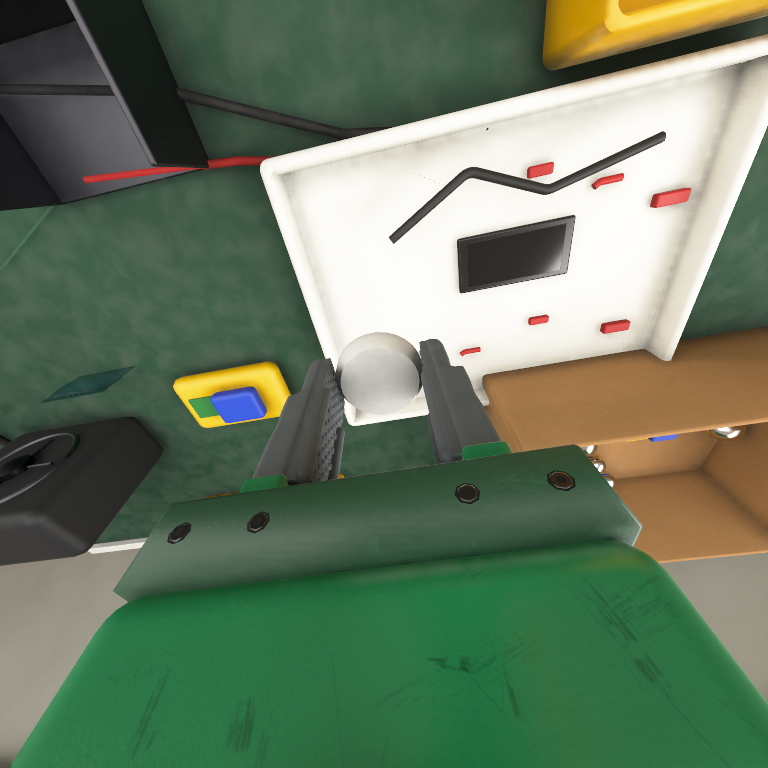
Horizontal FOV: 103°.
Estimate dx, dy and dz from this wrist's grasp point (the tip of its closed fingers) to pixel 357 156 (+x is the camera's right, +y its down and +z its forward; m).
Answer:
(-0.034, -0.304, 0.256)

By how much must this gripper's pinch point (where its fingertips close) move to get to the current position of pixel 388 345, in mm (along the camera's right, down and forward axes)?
(4, -12, -17)

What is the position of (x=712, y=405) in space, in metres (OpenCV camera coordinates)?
(0.493, 0.032, 0.451)

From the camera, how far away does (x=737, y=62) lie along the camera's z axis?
352mm

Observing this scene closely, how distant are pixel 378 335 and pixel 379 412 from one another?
0.040 metres

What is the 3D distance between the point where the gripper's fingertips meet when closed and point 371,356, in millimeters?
18

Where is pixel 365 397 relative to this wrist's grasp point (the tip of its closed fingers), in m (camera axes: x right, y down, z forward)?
(-0.007, 0.012, -0.005)

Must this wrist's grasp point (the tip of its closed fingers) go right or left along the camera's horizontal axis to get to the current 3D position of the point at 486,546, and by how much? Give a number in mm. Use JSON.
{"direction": "right", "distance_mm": 19}

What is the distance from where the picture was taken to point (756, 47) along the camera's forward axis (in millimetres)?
324

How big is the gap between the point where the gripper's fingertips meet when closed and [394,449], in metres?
0.629

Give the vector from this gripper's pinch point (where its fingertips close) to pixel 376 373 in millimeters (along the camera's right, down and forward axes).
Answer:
(-1, 0, -12)

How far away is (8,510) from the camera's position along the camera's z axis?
48.7 centimetres

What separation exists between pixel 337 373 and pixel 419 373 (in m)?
0.039

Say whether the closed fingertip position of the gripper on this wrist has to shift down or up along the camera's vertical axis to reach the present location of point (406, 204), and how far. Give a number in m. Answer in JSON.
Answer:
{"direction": "up", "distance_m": 0.260}

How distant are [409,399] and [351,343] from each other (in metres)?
0.040

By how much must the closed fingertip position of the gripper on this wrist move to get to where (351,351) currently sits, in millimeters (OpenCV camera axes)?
(-13, -10, -15)

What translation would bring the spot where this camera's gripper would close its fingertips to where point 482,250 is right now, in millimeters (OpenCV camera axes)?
(157, -205, 321)

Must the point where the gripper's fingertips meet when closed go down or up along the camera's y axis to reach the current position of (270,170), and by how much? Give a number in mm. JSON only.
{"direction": "up", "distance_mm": 263}

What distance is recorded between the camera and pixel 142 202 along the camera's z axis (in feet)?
1.468

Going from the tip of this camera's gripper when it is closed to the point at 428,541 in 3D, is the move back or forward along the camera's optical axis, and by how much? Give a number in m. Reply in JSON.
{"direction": "back", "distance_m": 0.101}
